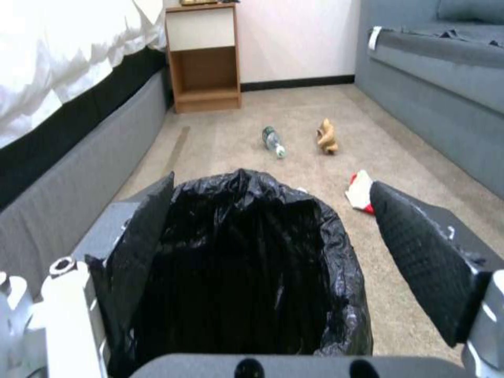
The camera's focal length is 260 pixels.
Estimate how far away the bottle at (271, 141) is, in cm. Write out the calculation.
True size ≈ 14.7 cm
Opposite edges: (264, 128), (282, 158)
Size in pixels = √((282 - 264)² + (158 - 128)²) = 35 px
Distance from the camera = focal length × true size / size in pixels = 260 × 14.7 / 35 = 109.2 cm
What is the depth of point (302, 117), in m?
1.411
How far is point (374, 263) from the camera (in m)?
0.626
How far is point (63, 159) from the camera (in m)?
0.690
